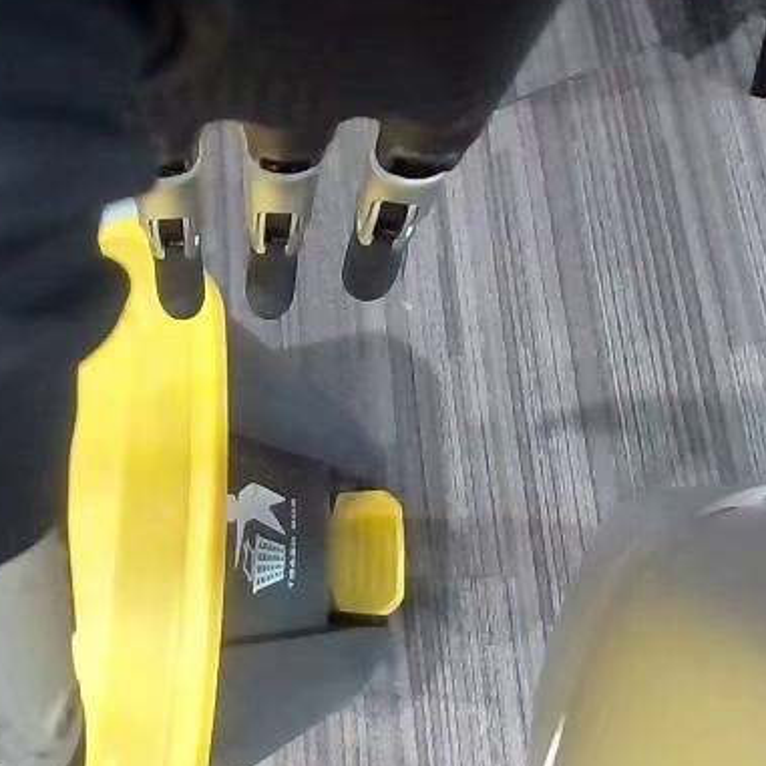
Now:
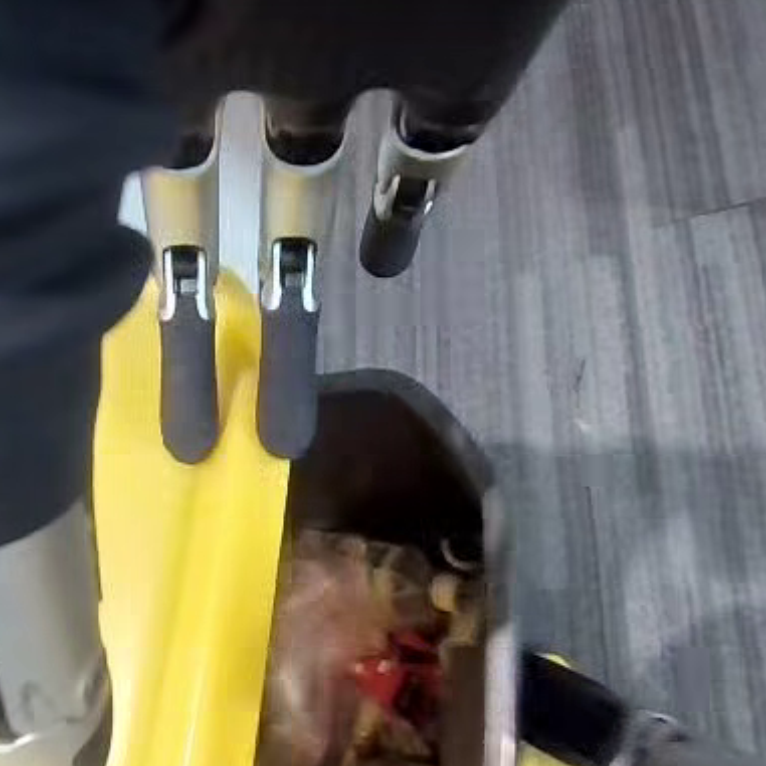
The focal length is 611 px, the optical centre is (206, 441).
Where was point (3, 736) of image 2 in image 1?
on the gripper
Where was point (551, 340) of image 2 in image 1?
hidden
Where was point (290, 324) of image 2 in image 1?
moved
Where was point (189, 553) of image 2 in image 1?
out of view
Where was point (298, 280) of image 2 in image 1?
moved
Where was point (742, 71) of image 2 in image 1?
out of view
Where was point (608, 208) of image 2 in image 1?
hidden
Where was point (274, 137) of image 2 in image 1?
on the gripper
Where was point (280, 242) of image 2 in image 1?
moved
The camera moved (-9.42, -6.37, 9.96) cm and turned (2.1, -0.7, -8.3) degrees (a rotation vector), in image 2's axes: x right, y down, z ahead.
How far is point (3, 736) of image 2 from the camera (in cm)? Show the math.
In image 1: it moves with the camera, so can't triangulate
Depth by eye ≈ 6.4 cm
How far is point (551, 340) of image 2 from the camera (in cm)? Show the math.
In image 1: hidden, so can't triangulate
Depth by eye ≈ 60.5 cm
